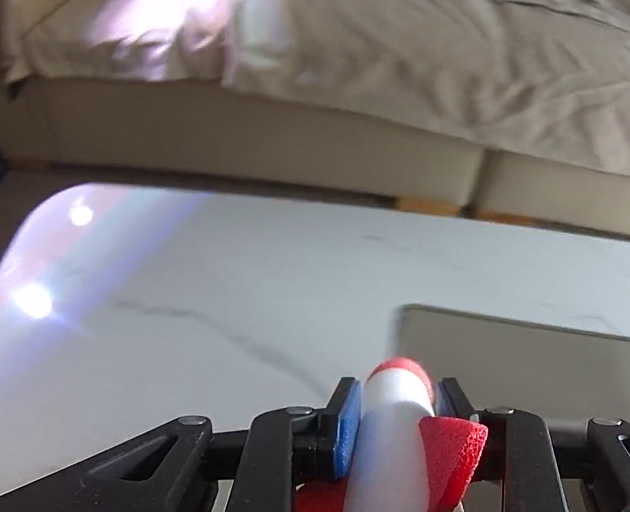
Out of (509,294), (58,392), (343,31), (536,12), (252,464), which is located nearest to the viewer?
(252,464)

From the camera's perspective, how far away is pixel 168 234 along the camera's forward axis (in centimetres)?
56.1

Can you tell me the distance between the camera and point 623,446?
76 mm

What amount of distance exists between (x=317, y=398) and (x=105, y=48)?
2.757 ft

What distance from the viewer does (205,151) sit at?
3.423 feet

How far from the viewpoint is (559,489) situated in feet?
0.21

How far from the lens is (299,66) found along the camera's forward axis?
866 mm

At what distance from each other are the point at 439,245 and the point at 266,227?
202 millimetres

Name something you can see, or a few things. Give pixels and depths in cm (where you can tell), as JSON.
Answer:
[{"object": "white marble table", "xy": [166, 309], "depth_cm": 49.4}, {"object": "smoky clear bin", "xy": [558, 362]}, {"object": "beige cover", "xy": [395, 55], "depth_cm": 84.4}]

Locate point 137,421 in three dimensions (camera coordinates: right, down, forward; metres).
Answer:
(-0.168, 0.148, 0.414)

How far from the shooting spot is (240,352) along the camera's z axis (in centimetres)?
46.3

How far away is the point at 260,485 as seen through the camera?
7.4 cm

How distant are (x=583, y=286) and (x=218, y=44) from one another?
2.466ft

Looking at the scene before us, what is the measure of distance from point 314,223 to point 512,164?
0.57 m

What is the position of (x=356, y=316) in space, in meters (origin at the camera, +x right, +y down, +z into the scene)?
(0.042, 0.061, 0.493)

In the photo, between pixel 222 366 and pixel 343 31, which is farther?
pixel 343 31

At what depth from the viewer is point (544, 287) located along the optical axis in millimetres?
519

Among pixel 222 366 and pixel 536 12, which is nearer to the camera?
pixel 222 366
